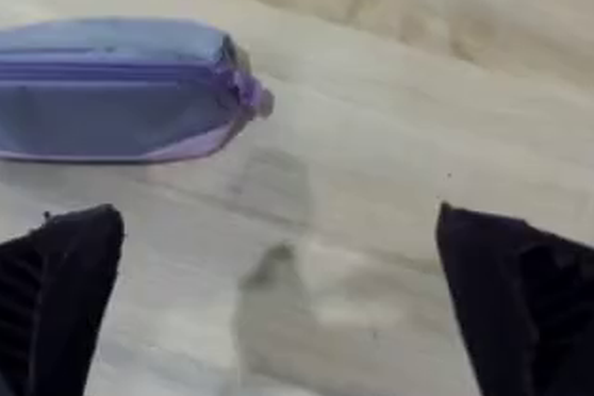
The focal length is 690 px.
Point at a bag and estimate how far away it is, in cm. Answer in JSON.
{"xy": [85, 91], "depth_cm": 37.7}
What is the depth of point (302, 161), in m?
0.440
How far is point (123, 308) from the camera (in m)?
0.434
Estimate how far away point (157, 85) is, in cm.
37.4
